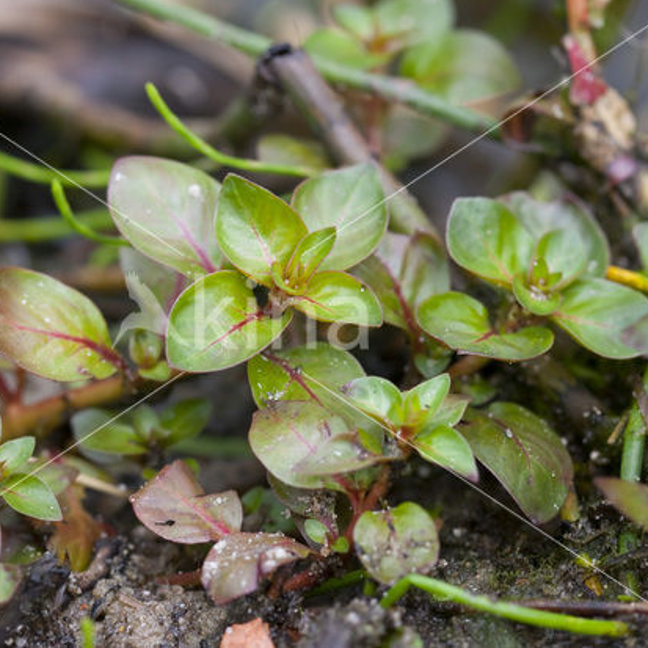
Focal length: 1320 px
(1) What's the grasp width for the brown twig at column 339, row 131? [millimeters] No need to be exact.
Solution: roughly 3 millimetres
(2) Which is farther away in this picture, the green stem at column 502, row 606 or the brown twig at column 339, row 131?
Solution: The brown twig.
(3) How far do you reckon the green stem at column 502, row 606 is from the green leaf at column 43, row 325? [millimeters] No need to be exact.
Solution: Around 48 millimetres, point to point.
